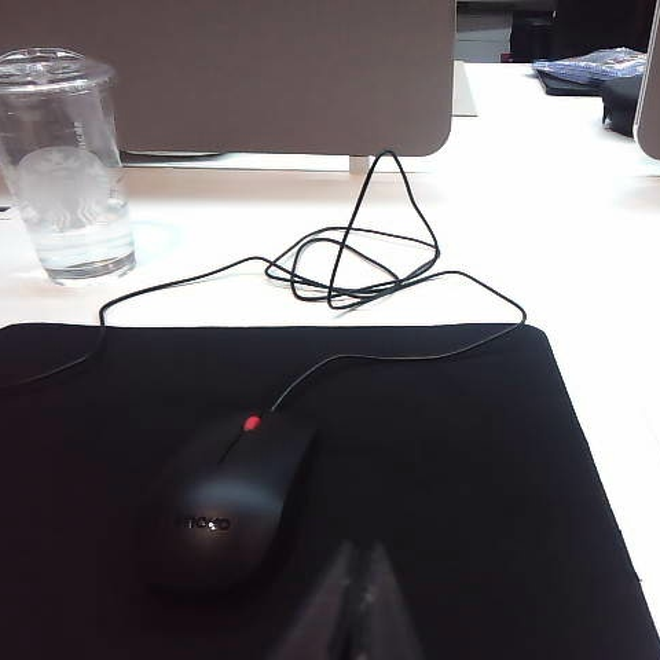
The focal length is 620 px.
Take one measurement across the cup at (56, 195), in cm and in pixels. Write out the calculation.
Physical span ≈ 16.5 cm
Endpoints: (40, 49), (67, 284)
Span in pixels = √((67 − 40)² + (284 − 49)²) = 237 px
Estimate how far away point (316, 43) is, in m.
0.619
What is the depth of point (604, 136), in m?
0.843
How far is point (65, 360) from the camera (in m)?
0.379
